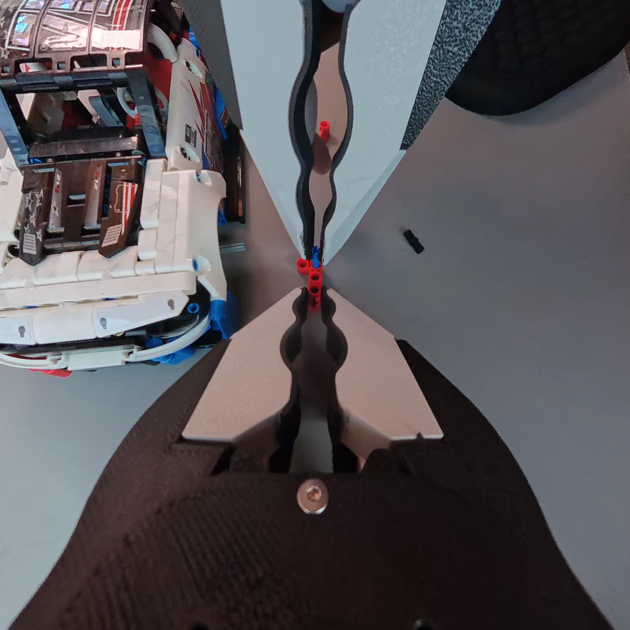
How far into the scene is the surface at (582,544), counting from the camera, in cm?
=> 12.0 cm, roughly.
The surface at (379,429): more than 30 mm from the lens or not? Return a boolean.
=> true
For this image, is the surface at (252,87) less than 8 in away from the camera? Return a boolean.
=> true
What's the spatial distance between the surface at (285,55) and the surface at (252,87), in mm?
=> Looks like 14 mm.
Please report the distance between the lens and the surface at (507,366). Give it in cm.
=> 14.5 cm.
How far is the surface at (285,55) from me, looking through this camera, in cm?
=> It's roughly 8.1 cm from the lens.
